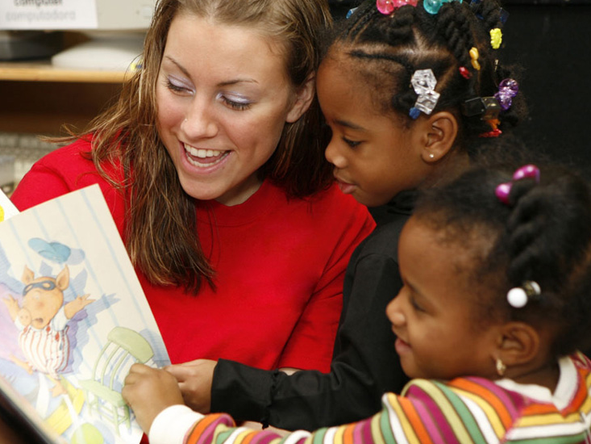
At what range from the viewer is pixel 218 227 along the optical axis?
1.20 meters

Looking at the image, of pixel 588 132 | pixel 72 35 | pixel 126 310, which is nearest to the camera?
pixel 126 310

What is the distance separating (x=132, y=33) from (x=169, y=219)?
91 cm

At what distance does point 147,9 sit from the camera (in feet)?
5.79

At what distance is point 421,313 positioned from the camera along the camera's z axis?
2.77 feet

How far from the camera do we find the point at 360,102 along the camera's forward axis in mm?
1057

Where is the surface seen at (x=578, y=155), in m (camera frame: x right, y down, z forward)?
(0.56, -0.13, 1.53)

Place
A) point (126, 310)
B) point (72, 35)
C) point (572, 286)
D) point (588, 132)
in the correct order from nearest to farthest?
1. point (572, 286)
2. point (126, 310)
3. point (588, 132)
4. point (72, 35)

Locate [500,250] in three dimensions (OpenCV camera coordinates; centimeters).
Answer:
(21, 3, 79)

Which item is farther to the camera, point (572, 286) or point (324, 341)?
point (324, 341)

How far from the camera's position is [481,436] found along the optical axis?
761 mm

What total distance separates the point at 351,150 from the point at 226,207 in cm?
24

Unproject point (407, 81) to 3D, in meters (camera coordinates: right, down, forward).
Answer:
(0.15, -0.19, 1.03)

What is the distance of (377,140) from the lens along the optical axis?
1061mm

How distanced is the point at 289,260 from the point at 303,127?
0.22 m

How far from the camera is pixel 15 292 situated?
87 cm

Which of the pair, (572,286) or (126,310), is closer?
(572,286)

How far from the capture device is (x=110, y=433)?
93cm

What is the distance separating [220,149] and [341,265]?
0.28m

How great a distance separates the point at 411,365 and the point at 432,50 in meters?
0.43

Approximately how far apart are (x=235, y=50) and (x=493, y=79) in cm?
37

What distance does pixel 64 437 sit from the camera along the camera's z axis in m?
0.86

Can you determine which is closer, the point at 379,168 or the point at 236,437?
the point at 236,437
